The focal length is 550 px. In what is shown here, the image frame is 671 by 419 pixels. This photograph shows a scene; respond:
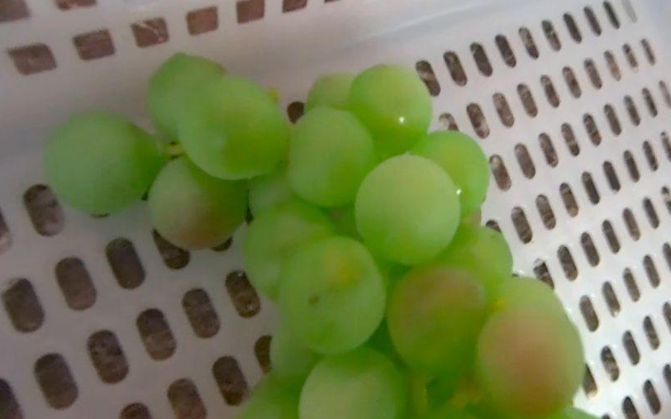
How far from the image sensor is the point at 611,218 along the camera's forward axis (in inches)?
6.49

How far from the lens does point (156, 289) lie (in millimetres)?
142

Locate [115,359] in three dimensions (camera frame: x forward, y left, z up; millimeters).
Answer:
(139, 46, -31)

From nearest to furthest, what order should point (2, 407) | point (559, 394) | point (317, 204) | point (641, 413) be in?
point (559, 394) < point (317, 204) < point (2, 407) < point (641, 413)

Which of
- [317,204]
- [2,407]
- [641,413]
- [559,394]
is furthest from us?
[641,413]

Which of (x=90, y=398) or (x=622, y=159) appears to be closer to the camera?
(x=90, y=398)

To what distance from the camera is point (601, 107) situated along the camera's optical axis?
0.558ft

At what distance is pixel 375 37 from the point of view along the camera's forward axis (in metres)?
0.160

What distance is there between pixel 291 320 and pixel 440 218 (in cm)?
3.0

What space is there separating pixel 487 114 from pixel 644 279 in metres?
0.073

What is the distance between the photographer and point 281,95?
153 mm

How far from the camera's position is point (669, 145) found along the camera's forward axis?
0.175 meters

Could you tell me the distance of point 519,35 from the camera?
171 millimetres

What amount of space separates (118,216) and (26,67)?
33 mm

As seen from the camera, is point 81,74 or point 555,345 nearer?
point 555,345

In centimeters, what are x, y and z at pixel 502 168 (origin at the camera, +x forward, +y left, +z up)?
(16.1, -5.0, 1.2)

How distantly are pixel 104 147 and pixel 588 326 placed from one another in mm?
135

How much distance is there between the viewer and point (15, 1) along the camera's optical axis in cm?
11.7

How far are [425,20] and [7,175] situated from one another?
10.7cm

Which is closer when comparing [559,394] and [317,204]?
[559,394]

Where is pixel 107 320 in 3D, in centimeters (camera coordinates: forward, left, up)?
(13.9, 4.7, -2.3)

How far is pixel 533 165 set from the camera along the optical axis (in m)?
0.162

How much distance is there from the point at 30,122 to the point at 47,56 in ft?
0.057
